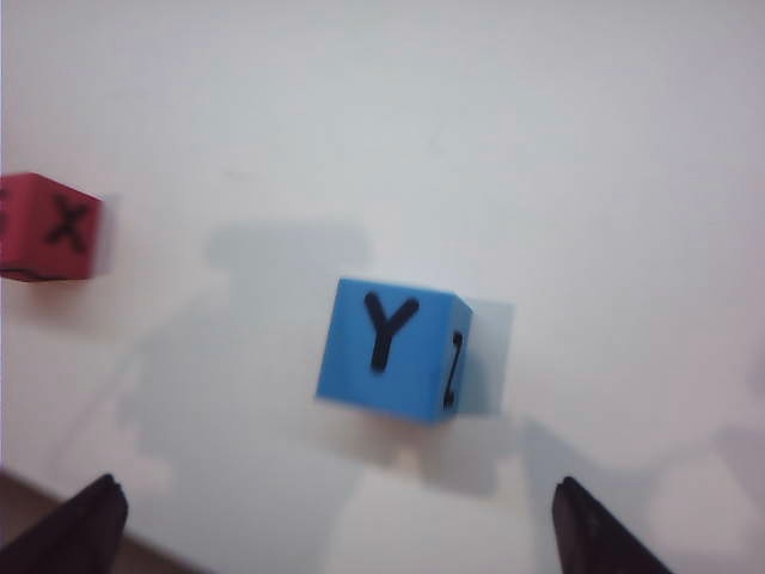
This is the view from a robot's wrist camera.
distance gripper fingertips→the blue block located at (395, 347), in m? Round it. Tell me briefly.

0.12 m away.

Which way should I jog the tool to line it up with the red block located at (48, 226), left or right? Tell me briefly.

The red block located at (48, 226)? left.

What's the depth to the red block located at (48, 226), in m? Round it. Tell me briefly.

Roughly 0.31 m.

